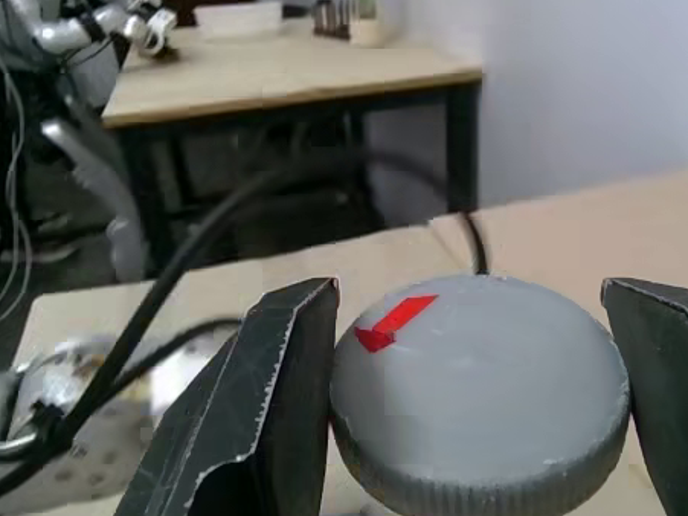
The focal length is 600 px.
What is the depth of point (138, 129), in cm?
114.9
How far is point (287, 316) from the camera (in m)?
0.077
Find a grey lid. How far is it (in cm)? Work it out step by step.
Pixel: (476, 397)
Opposite edges: (331, 403), (629, 403)
Size in the image = 629 − 331 = 298 px
Physical size ≈ 4.3 cm
Depth = focal length × physical size / size in the image = 600 × 4.3 / 298 = 8.7 cm
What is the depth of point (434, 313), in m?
0.103
